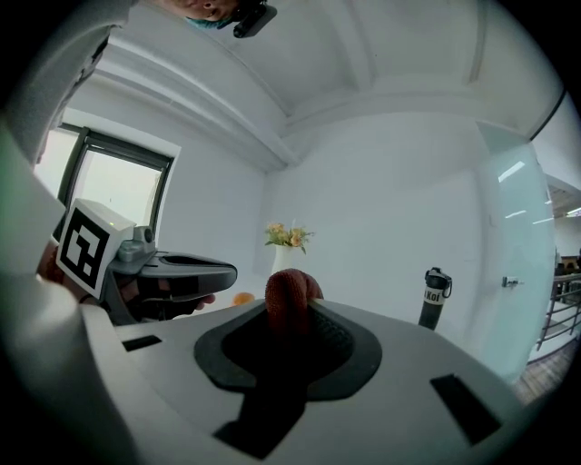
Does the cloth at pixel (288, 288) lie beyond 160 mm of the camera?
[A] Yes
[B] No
B
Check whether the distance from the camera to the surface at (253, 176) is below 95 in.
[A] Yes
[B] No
A
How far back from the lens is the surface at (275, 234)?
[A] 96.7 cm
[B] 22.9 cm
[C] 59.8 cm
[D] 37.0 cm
C
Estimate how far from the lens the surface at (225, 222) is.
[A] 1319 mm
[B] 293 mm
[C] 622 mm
A
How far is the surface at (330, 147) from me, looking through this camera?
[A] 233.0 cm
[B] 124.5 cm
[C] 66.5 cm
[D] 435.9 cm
B
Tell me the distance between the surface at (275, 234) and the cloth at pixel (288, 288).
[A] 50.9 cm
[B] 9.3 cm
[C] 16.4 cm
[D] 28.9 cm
A
